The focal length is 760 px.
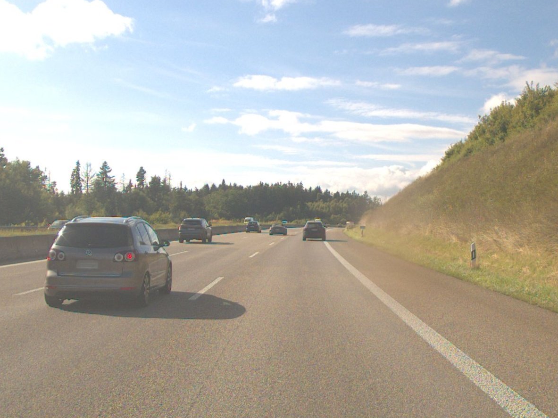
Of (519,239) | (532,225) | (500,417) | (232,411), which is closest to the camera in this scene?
(500,417)

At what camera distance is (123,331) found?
36.3ft

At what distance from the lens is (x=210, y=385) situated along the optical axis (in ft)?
23.4

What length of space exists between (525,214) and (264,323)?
66.7ft

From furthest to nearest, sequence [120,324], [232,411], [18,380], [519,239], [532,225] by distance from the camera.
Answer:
[519,239] → [532,225] → [120,324] → [18,380] → [232,411]

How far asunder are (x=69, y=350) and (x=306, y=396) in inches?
144

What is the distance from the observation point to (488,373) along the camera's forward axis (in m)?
7.80

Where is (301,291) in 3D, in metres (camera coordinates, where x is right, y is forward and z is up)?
(0.51, 17.05, -1.78)

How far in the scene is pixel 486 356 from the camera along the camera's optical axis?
888 centimetres

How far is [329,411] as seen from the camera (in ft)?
20.6

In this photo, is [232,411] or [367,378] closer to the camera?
[232,411]

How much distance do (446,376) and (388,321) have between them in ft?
13.8

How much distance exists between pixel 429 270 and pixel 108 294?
15603 millimetres

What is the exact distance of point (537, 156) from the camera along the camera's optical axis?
4870 cm

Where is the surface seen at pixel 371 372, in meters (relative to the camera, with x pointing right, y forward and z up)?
(0.96, 7.84, -1.62)

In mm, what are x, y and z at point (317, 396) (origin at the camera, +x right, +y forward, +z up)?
(347, 6765, -1594)

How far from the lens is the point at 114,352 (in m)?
9.06

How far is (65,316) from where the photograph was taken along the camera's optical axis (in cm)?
1231

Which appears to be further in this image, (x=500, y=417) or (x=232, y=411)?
(x=232, y=411)

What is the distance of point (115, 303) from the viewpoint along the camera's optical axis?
11.6m

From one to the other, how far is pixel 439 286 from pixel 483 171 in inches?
1868

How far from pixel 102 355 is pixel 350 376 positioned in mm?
3007

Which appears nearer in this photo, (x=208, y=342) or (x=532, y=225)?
(x=208, y=342)
